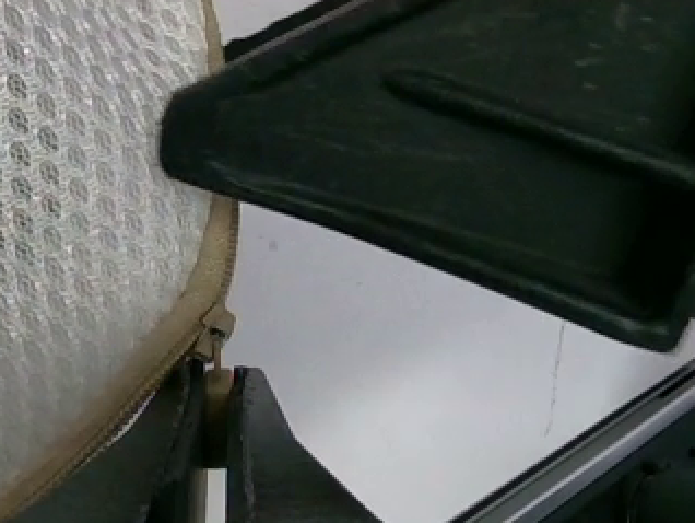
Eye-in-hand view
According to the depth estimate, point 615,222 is 13 cm from the camera.
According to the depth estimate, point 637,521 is 43 cm from the camera.
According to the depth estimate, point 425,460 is 37 cm from the camera.
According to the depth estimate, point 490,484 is 40 cm from the camera.
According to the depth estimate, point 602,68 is 12 cm from the camera.
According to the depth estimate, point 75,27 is 13 cm from the camera.
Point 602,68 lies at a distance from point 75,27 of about 8 cm.
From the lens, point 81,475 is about 9 cm away.
